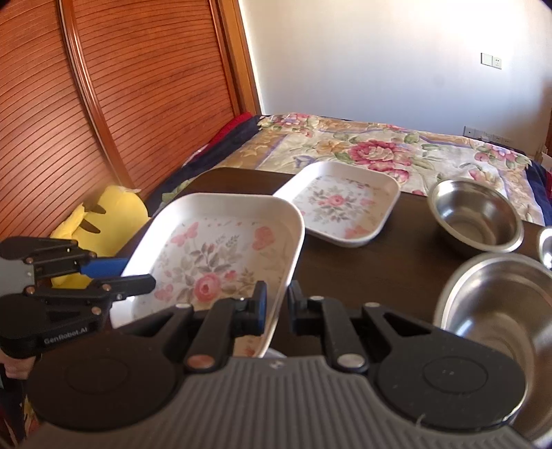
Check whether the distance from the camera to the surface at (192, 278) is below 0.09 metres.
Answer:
No.
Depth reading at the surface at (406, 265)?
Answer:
0.234 metres.
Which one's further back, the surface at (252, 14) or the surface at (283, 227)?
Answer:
The surface at (252, 14).
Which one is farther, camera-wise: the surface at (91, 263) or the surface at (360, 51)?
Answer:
The surface at (360, 51).
